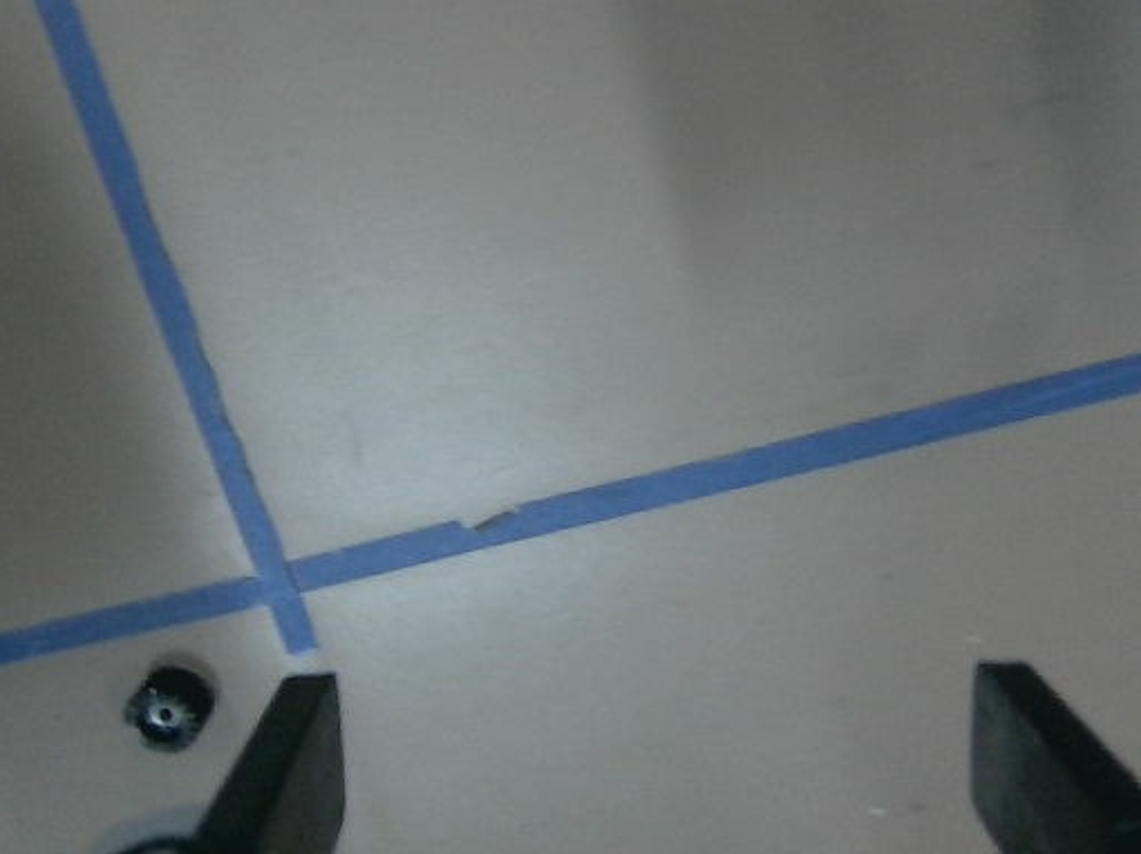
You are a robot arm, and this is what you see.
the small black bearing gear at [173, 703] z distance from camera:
29.6 centimeters
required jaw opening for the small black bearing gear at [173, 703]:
2.0 centimeters
